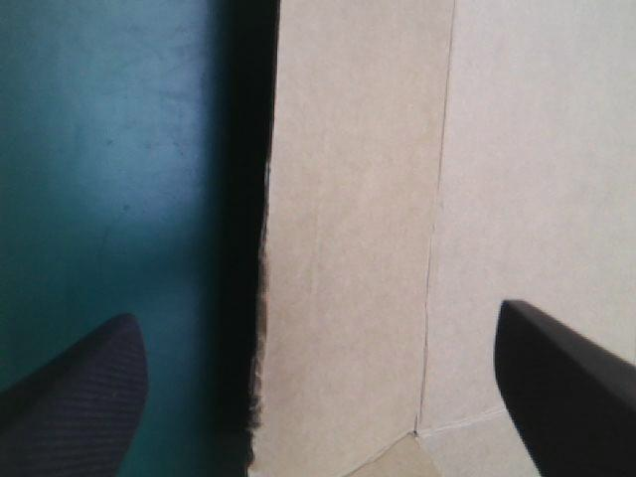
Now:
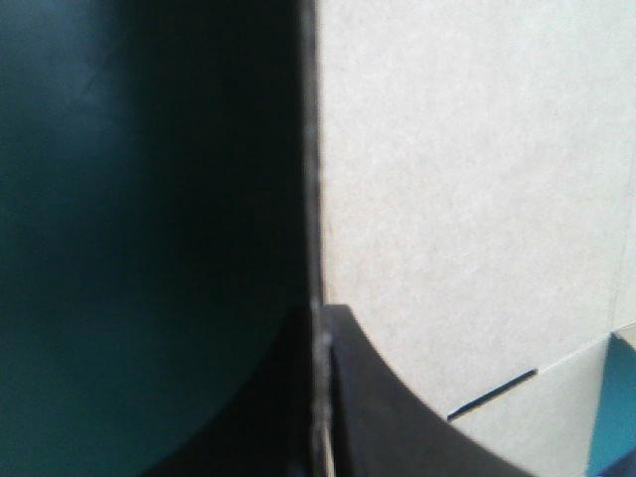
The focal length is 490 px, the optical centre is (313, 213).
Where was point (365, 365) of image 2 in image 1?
on the gripper
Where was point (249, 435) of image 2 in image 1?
on the gripper
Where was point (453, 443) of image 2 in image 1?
on the gripper
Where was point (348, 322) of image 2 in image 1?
on the gripper
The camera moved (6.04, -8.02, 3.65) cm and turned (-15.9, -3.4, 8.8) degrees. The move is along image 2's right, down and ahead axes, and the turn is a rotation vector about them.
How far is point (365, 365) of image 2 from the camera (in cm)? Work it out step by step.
Match in image 1: it moves with the camera, so can't triangulate
Depth ≈ 8.8 cm
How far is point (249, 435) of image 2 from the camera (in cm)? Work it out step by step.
Match in image 1: it moves with the camera, so can't triangulate
Depth ≈ 6.8 cm
